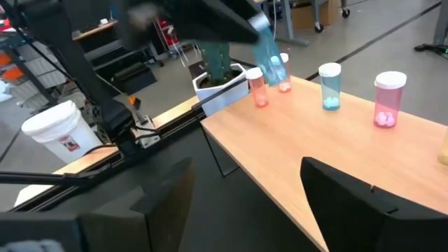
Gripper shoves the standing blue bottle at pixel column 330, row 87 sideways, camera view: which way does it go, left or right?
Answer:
right
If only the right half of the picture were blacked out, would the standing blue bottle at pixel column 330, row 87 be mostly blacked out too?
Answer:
yes
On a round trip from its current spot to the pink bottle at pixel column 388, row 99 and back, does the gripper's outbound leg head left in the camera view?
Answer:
no
